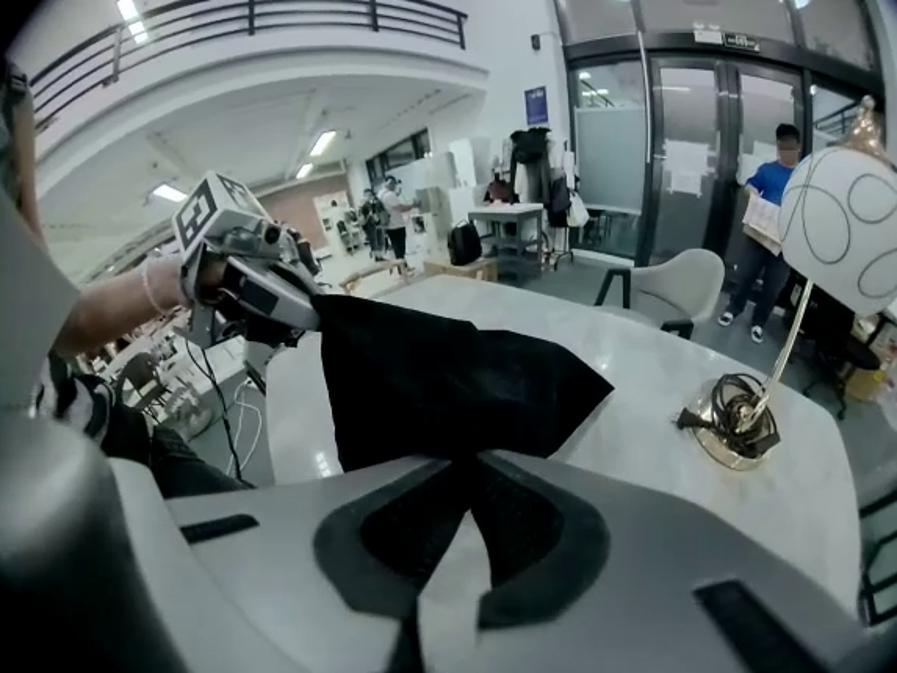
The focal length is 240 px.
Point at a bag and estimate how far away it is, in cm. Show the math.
Position in the image: (464, 240)
Edges: (464, 223), (464, 265)
Span in the image = 265 - 223 = 42 px
Physical span ≈ 41.2 cm
Depth = focal length * physical span / span in the image = 240 * 41.2 / 42 = 235.4 cm
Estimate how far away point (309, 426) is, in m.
0.337
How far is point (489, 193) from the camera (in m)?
2.767
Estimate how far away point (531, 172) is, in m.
2.261
